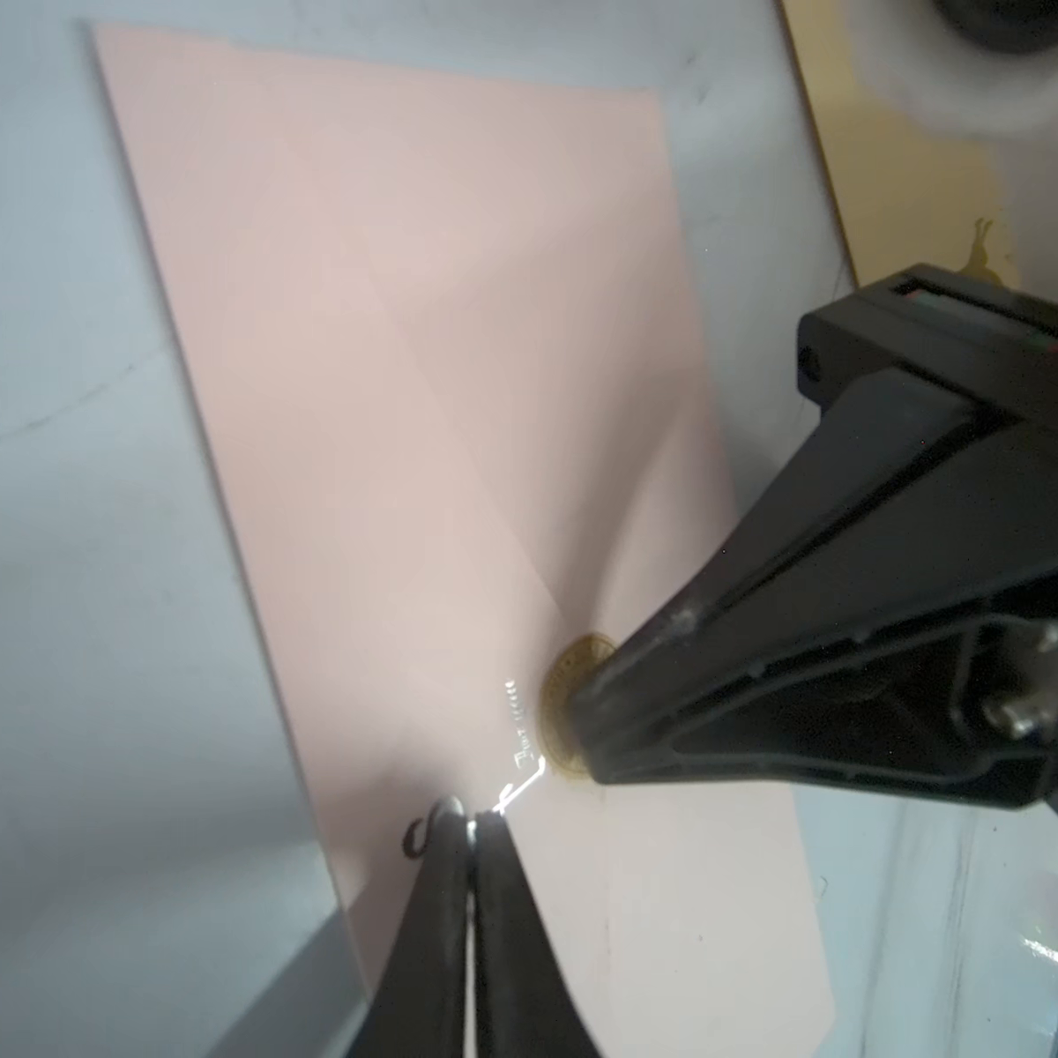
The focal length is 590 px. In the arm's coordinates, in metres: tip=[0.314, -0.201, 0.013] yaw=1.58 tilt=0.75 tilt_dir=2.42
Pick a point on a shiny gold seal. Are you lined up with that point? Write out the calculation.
Shiny gold seal: at (560, 711)
Going straight down, the gripper lands at: (460, 839)
Gap right in the picture ≈ 0.022 m
Gap up in the picture ≈ 0.017 m
Picture right, in the arm's axes = (cos(yaw), sin(yaw)) = (cos(1.58), sin(1.58)) = (-0.009, 1.000)
Picture up, in the arm's axes = (-sin(yaw), cos(yaw)) = (-1.000, -0.009)
Move = gap right × picture right + gap up × picture up = 0.022 × (-0.009, 1.000) + 0.017 × (-1.000, -0.009) = (-0.017, 0.022) m
New position = tip + move = (0.314, -0.201) + (-0.017, 0.022) = (0.297, -0.179) m
Distance to move = √((-0.017)² + 0.022²) = 0.028 m
Lined up (within 0.02 m)? 0.028 ≥ 0.02, so no
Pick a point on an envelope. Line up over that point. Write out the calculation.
Envelope: at (414, 366)
Going straight down, the gripper lands at: (460, 839)
Gap right in the picture ≈ -0.010 m
Gap up in the picture ≈ 0.072 m
Picture right, in the arm's axes = (cos(yaw), sin(yaw)) = (cos(1.58), sin(1.58)) = (-0.009, 1.000)
Picture up, in the arm's axes = (-sin(yaw), cos(yaw)) = (-1.000, -0.009)
Move = gap right × picture right + gap up × picture up = -0.010 × (-0.009, 1.000) + 0.072 × (-1.000, -0.009) = (-0.072, -0.011) m
New position = tip + move = (0.314, -0.201) + (-0.072, -0.011) = (0.242, -0.212) m
Distance to move = √((-0.072)² + (-0.011)²) = 0.073 m
Lined up before moving (within 0.02 m)? 0.073 ≥ 0.02, so no
